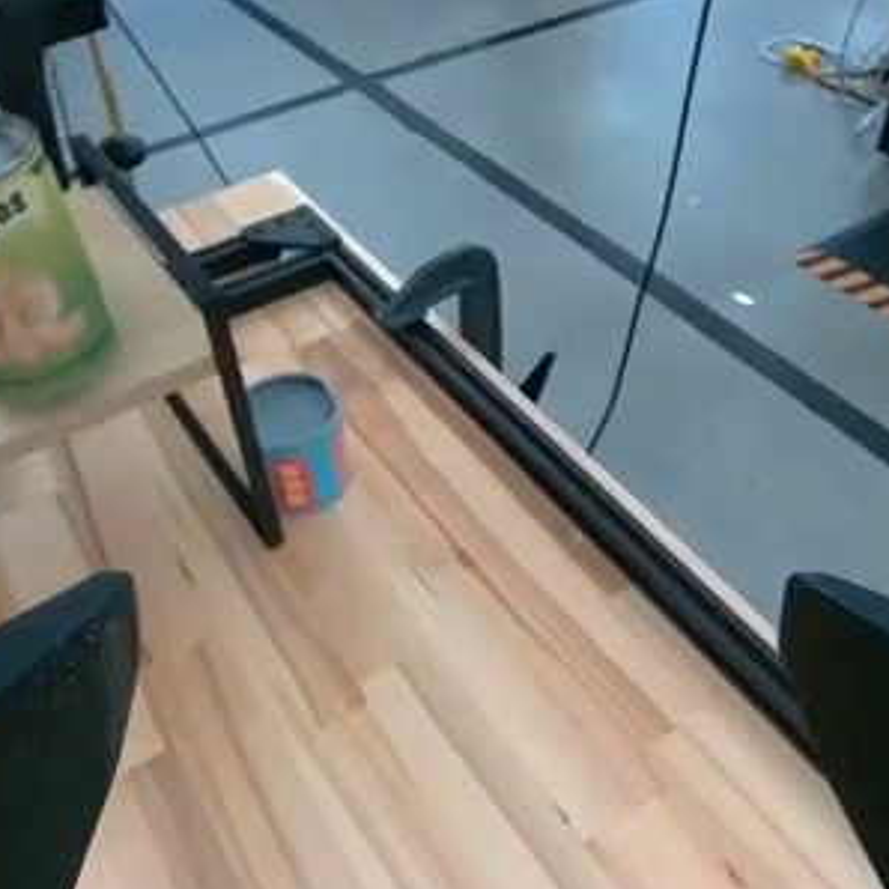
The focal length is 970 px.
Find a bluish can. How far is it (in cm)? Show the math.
Pixel: (293, 401)
Edges: (288, 373), (319, 510)
Span in the image = sqrt((319 - 288)^2 + (510 - 373)^2) = 140 px
Actual span ≈ 8.3 cm
Distance from the camera = focal length * actual span / span in the image = 970 * 8.3 / 140 = 57.5 cm
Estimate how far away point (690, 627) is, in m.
0.493
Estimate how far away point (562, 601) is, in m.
0.519
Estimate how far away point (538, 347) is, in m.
2.051
